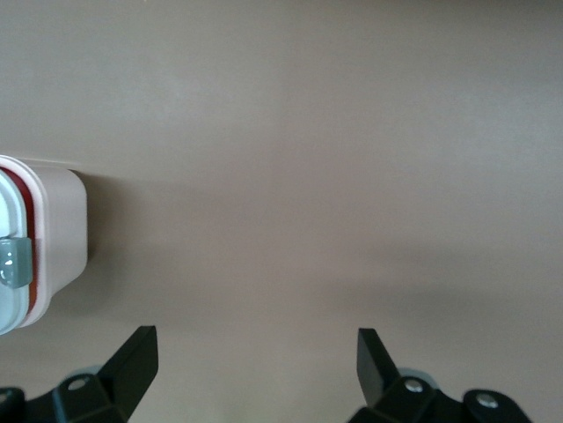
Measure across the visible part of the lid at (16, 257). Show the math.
True size ≈ 18.6 cm
Endpoints: (16, 186), (16, 326)
Size in pixels = 326 - 186 = 140 px
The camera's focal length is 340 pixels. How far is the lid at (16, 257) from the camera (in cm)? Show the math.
Depth = focal length * true size / size in pixels = 340 * 18.6 / 140 = 45.2 cm
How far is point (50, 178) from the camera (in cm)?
46.8
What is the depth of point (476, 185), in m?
0.552
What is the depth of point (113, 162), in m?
0.565
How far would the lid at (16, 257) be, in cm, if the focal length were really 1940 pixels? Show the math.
Depth = focal length * true size / size in pixels = 1940 * 18.6 / 140 = 257.7 cm
